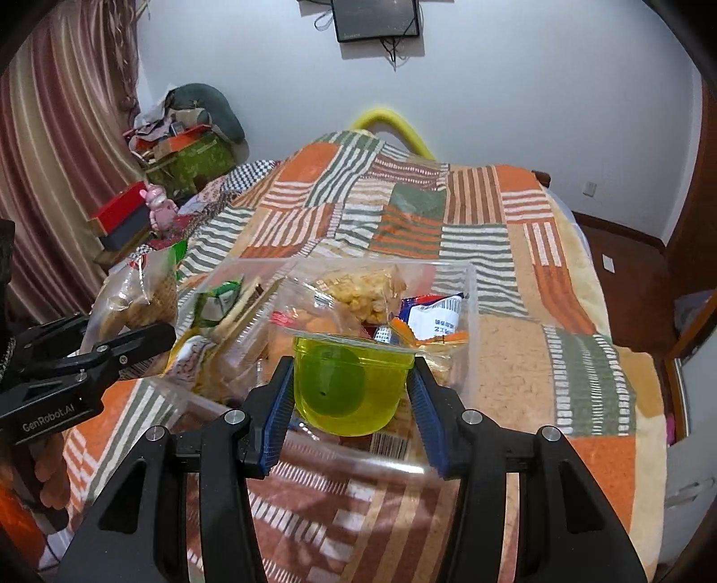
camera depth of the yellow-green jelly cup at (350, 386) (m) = 0.109
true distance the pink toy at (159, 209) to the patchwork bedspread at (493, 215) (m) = 1.111
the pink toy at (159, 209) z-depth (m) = 0.860
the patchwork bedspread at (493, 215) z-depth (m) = 0.462
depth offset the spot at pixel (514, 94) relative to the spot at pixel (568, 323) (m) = 0.676
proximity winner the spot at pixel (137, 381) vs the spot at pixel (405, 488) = spot at pixel (405, 488)
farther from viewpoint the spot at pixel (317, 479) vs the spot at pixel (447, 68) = spot at pixel (447, 68)
